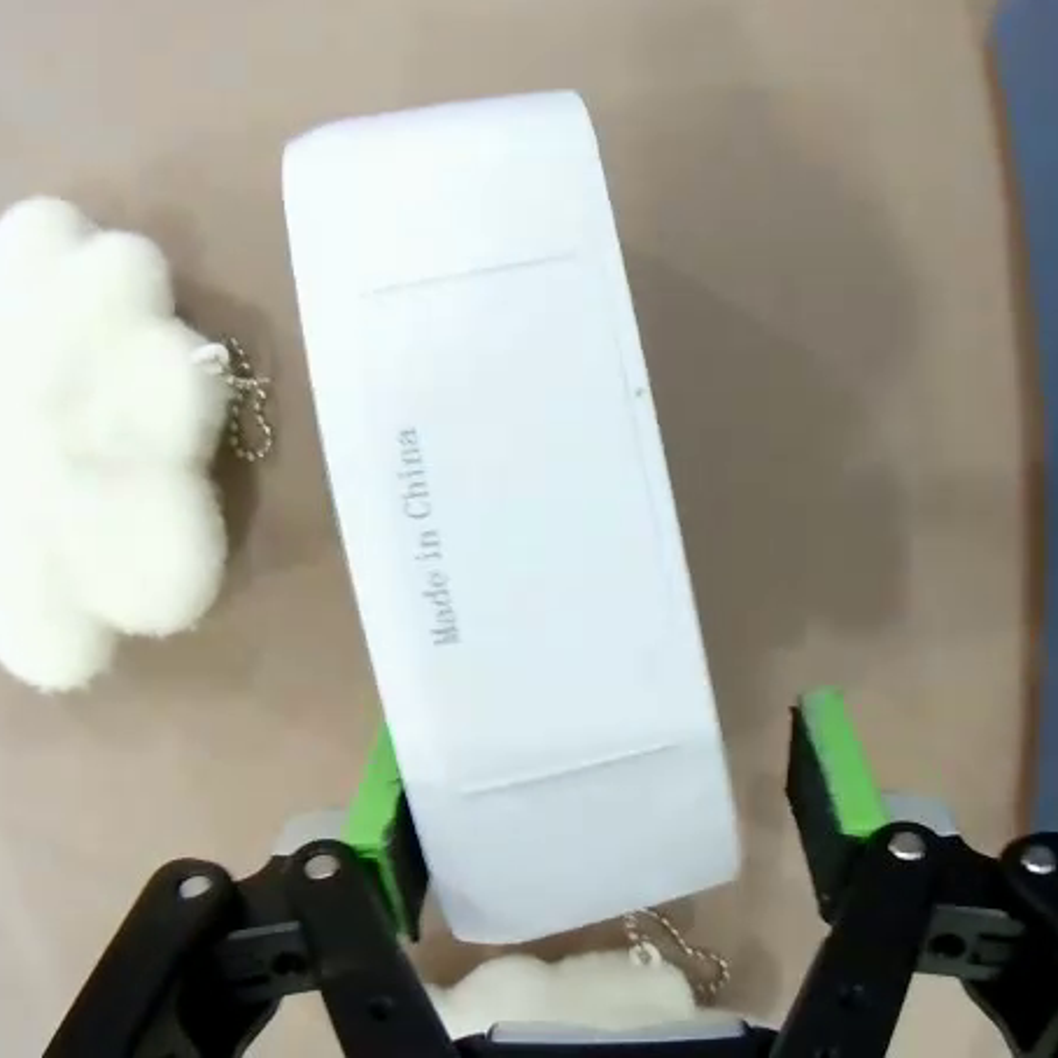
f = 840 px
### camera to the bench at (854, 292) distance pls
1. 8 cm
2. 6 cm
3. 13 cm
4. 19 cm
4

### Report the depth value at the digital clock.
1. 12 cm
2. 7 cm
1

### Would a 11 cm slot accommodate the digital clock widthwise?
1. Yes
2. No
1

